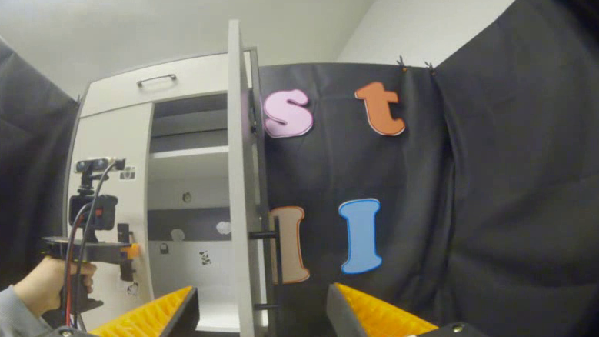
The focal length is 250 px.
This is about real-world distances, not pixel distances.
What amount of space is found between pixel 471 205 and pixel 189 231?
101.0 centimetres

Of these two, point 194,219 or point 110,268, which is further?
point 194,219

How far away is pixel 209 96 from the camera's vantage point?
546mm

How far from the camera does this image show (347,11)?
177.1 cm

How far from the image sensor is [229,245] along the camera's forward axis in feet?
2.35

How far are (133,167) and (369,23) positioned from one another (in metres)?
2.10

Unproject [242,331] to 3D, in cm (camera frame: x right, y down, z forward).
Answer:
(-4.8, 17.6, 18.3)

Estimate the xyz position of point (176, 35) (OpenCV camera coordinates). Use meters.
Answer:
(-1.000, -1.366, 1.665)

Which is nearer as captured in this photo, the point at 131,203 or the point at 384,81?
the point at 131,203

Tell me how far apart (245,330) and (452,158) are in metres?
1.00

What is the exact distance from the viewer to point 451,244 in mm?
797

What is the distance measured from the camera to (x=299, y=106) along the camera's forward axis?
3.089 ft

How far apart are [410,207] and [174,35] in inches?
88.39

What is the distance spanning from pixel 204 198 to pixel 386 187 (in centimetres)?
63.6

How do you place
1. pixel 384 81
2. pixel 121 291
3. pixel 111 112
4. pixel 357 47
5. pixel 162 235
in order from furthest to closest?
pixel 357 47, pixel 384 81, pixel 162 235, pixel 111 112, pixel 121 291

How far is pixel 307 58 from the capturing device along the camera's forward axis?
7.944 feet

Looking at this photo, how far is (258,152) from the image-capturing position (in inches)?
19.87

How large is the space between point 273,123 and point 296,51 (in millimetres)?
1812

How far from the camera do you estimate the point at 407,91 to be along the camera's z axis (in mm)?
976

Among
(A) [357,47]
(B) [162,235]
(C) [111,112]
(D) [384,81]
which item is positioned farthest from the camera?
(A) [357,47]

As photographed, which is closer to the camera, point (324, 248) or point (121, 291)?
point (121, 291)

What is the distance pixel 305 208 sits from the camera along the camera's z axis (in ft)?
2.69

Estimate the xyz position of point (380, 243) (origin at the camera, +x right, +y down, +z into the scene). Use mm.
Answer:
(295, 292, 806)
